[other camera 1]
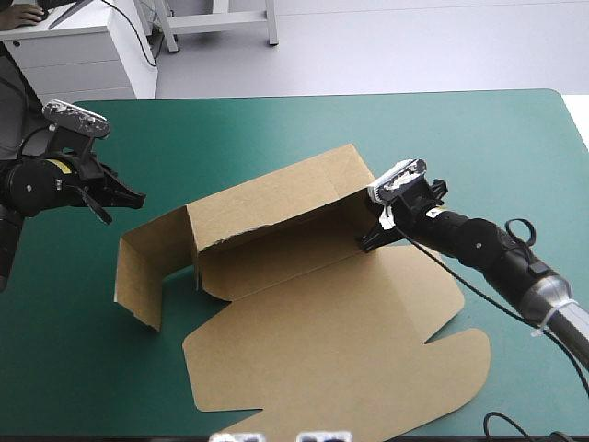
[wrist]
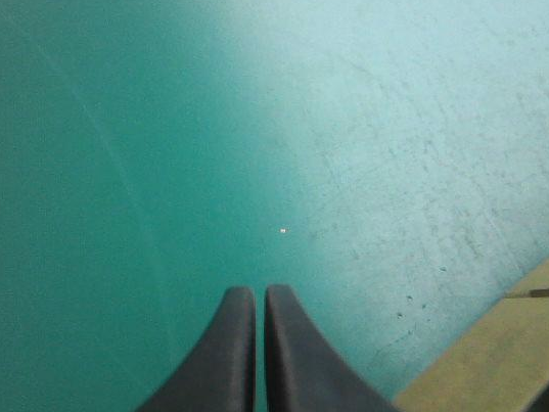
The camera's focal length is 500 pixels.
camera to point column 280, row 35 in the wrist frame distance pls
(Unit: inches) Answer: 17.1
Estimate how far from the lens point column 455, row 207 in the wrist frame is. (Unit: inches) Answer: 14.4
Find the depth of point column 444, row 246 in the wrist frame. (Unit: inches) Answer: 14.2
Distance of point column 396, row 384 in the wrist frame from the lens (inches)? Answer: 13.4
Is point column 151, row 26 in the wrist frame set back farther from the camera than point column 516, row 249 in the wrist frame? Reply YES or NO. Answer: YES
